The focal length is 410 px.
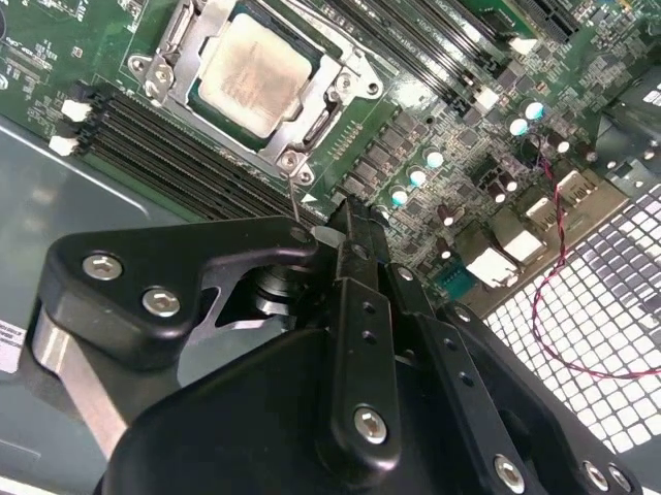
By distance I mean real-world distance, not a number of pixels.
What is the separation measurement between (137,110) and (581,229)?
0.221 m

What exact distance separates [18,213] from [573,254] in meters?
0.287

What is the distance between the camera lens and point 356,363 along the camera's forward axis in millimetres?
73

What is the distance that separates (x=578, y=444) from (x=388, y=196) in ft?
0.511

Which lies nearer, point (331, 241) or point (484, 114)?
point (331, 241)

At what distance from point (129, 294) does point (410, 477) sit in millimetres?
54

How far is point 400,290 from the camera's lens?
0.113 metres

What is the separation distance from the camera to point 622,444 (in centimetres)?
13.7

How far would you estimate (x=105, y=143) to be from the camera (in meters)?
0.206

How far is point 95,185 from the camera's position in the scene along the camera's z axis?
0.212m

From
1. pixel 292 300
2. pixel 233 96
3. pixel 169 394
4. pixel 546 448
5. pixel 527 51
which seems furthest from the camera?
pixel 233 96

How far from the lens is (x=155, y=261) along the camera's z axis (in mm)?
77

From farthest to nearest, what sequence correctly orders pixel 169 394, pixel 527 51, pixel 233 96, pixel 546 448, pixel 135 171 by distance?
pixel 135 171 > pixel 233 96 > pixel 527 51 > pixel 546 448 > pixel 169 394

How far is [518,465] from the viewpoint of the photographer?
0.219ft

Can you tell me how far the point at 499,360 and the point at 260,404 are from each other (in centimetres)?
6.5

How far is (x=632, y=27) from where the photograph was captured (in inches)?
6.88

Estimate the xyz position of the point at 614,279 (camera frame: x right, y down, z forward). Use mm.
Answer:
(119, 14, 169)

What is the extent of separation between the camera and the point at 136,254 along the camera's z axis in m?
0.076

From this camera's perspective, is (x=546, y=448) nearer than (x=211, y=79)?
Yes

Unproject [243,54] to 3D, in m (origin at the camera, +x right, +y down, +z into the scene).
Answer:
(-0.037, -0.083, 0.177)

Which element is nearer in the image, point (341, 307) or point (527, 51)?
point (341, 307)

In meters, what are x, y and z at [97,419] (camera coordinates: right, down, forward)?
(-0.037, 0.028, 0.064)

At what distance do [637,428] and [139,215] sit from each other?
234 mm
